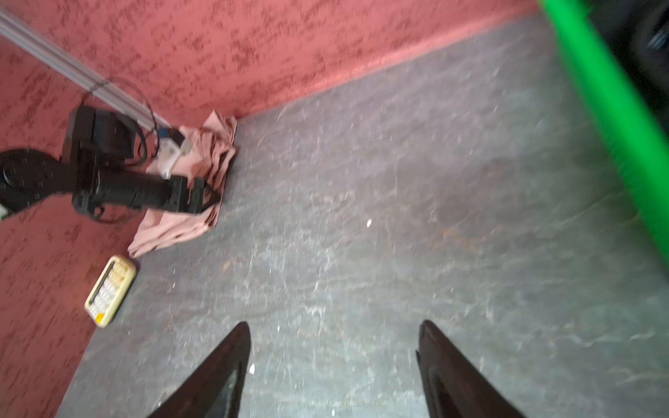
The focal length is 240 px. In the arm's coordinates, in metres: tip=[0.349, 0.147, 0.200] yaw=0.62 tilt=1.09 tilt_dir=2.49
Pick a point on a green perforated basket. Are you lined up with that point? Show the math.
Green perforated basket: pixel (591, 77)
Spot straight below the gripper: (420, 345)
Error right in the image ≈ 0.171 m
Error up in the image ≈ 0.153 m
Image right, in the arm's axes = (cos(yaw), sin(yaw)) = (cos(0.62), sin(0.62)) = (0.814, 0.581)
Image up, in the arm's axes = (-sin(yaw), cos(yaw)) = (-0.581, 0.814)
Move = error right × image right + error up × image up = 0.171 × (0.814, 0.581) + 0.153 × (-0.581, 0.814) = (0.050, 0.224) m
New position = tip + move = (0.349, 0.147) + (0.050, 0.224) = (0.399, 0.371) m
Distance to move = √(0.050² + 0.224²) = 0.230 m
Lined up (within 0.02 m)? 0.230 ≥ 0.02, so no
